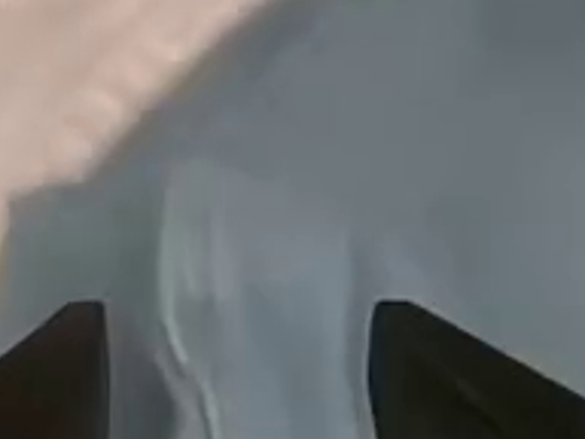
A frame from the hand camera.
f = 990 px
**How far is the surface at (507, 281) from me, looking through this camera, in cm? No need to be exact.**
39 cm

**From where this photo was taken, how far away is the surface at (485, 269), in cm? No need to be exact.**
39 cm

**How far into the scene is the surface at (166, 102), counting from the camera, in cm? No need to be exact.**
39 cm

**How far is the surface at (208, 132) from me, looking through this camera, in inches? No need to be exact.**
15 in

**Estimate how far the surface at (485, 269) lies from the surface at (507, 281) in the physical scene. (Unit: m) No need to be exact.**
0.01 m

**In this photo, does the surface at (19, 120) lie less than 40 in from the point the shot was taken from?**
yep

